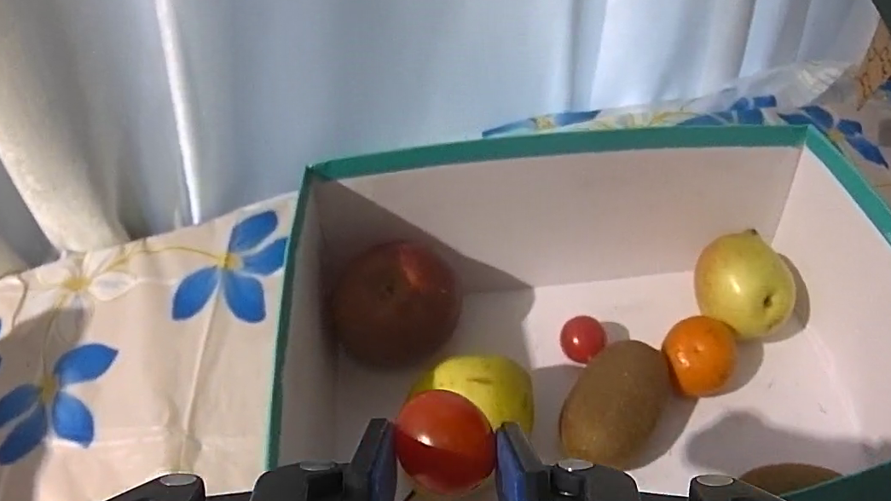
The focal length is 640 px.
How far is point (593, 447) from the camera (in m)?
0.278
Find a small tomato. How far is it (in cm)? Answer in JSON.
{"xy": [444, 446], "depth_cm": 13.4}
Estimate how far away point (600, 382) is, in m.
0.290
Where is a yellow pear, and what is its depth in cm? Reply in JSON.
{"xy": [744, 285], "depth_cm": 31.1}
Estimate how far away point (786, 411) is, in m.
0.308
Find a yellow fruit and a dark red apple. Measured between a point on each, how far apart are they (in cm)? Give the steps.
Yellow fruit: at (491, 382), depth ~ 27.2 cm
Dark red apple: at (393, 302), depth ~ 31.6 cm
Difference across the image ~ 5.6 cm
Depth difference = 31.6 - 27.2 = 4.4 cm
Distance = sqrt(difference across the image**2 + depth difference**2) = sqrt(5.6**2 + 4.4**2) = 7.1 cm
